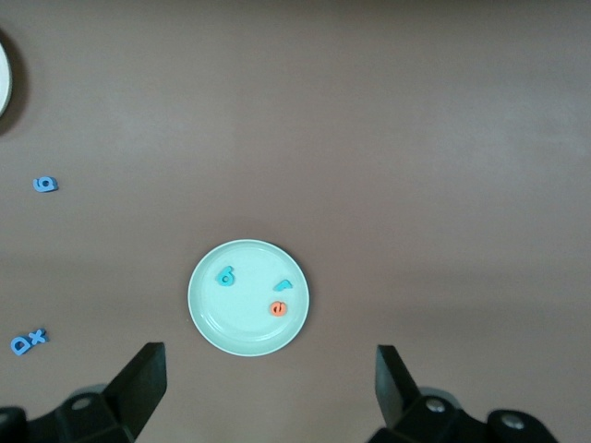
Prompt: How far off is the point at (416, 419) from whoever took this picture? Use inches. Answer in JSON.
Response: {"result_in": 3.9}

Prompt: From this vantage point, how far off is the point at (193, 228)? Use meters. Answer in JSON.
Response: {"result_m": 0.596}

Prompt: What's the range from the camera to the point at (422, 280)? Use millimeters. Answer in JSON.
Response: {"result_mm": 599}

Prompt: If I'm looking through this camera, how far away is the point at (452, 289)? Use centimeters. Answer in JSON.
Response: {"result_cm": 60.0}

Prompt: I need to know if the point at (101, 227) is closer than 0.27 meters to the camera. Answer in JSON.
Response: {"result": false}

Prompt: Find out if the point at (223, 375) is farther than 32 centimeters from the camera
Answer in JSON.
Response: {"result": true}

